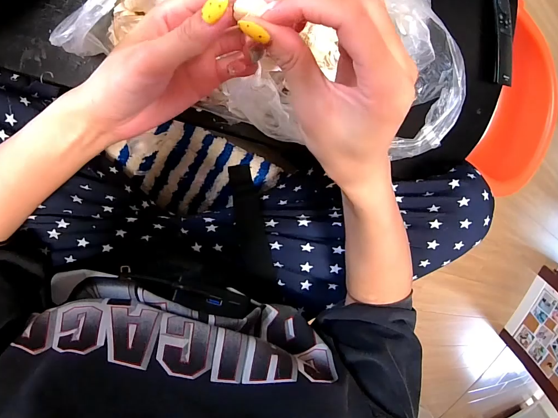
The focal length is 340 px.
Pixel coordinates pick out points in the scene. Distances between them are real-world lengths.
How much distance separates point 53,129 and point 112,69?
0.062 meters

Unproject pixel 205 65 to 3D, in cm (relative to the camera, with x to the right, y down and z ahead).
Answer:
(-4.2, -8.6, 18.9)

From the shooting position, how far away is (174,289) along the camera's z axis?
28.6 centimetres

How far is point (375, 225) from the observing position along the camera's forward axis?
228mm

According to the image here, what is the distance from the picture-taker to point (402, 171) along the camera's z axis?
39.0 centimetres

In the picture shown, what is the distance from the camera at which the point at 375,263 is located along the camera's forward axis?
27.2 centimetres

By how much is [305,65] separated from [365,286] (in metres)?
0.223

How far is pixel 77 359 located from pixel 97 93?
17.4cm

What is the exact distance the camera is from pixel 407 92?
13.5cm

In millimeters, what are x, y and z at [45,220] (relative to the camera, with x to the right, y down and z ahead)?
(-241, 18, 294)

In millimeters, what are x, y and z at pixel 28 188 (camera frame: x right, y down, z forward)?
(-175, -12, 192)

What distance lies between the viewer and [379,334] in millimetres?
298

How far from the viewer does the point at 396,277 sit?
0.290 metres

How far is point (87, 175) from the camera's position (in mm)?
327

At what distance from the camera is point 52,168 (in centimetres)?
19.1

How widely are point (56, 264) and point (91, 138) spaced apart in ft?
0.667
